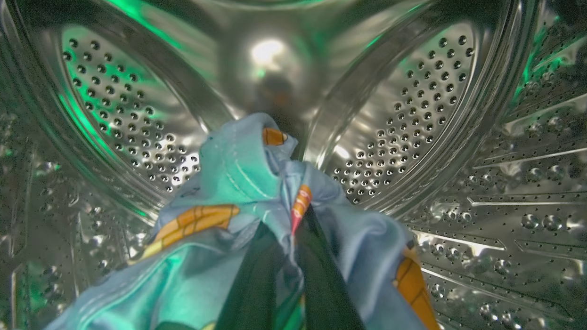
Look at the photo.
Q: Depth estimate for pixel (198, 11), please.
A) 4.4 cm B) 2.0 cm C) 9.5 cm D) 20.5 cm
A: D) 20.5 cm
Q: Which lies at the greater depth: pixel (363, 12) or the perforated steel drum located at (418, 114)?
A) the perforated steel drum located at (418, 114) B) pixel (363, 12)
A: A) the perforated steel drum located at (418, 114)
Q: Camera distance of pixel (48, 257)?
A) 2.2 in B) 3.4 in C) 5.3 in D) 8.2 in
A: D) 8.2 in
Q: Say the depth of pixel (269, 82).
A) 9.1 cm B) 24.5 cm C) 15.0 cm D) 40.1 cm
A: B) 24.5 cm
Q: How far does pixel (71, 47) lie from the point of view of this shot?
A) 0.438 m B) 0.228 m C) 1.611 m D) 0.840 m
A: B) 0.228 m
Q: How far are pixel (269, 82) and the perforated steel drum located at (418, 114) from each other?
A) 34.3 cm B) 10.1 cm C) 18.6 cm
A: C) 18.6 cm
